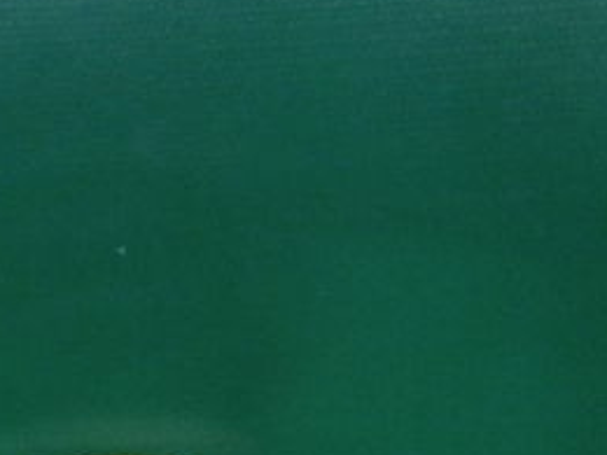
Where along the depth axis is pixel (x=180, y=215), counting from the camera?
14 centimeters
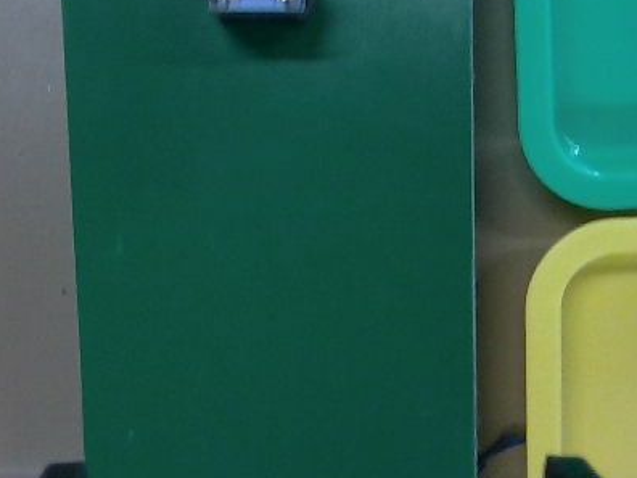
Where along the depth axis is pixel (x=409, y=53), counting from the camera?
27 centimeters
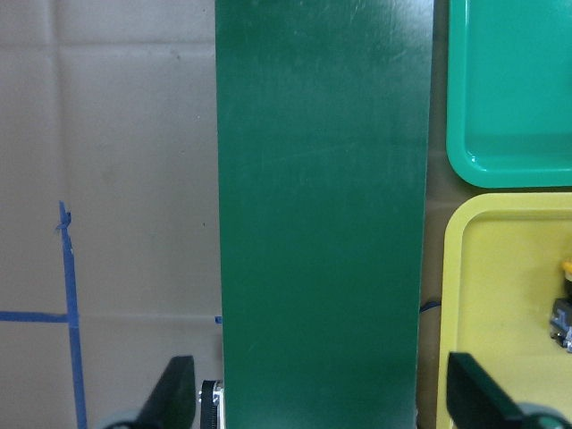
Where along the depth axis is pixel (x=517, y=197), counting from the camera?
33 centimeters
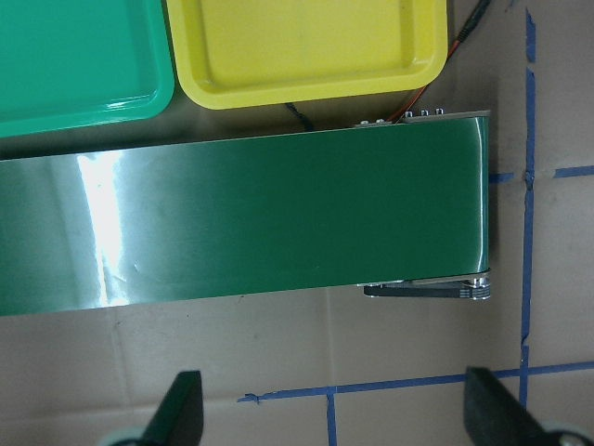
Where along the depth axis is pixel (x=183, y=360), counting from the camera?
51 centimeters
